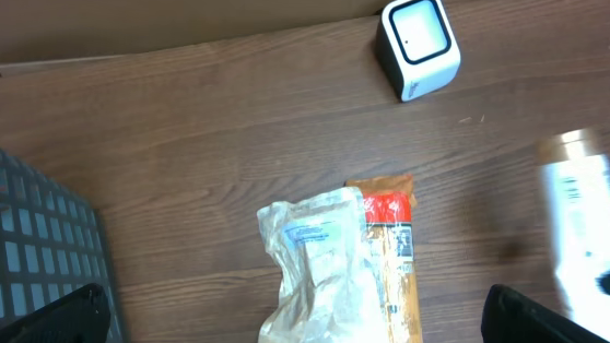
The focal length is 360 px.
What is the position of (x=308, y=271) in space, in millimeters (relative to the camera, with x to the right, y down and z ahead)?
(4, 128, 454)

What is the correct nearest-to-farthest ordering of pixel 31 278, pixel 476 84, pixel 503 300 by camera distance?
pixel 503 300
pixel 31 278
pixel 476 84

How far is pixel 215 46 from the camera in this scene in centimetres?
59.4

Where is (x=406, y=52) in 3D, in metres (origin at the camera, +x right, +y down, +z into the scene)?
(0.139, -0.164, 0.498)

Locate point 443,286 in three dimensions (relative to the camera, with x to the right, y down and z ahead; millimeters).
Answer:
(183, 153, 474)

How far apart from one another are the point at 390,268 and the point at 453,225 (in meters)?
0.12

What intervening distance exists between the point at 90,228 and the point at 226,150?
0.21 metres

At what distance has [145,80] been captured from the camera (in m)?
0.58

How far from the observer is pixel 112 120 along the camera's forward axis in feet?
1.83

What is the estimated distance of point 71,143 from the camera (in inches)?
21.54

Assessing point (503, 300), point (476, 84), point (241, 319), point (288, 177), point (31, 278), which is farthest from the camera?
point (476, 84)

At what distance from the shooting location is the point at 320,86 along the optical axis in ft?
1.86

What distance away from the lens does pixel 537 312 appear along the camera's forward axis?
74 mm

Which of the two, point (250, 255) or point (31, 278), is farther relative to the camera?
point (250, 255)

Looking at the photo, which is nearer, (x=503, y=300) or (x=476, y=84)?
(x=503, y=300)

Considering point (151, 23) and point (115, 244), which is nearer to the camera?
point (115, 244)

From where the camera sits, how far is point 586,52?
573mm

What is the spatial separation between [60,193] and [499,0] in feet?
2.35

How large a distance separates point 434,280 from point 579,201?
200 mm

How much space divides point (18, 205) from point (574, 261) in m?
0.53

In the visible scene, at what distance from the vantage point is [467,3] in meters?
0.60

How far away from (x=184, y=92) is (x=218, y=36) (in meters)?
0.12

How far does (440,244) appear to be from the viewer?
491 mm
